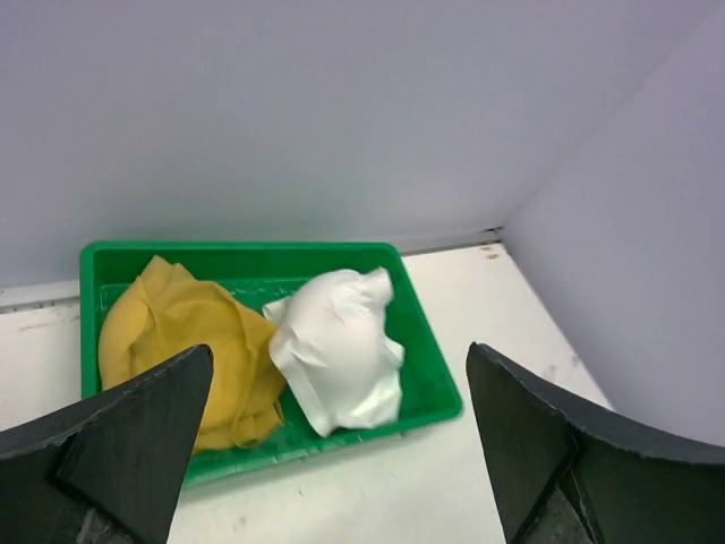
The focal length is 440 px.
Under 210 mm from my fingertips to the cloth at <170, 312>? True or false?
False.
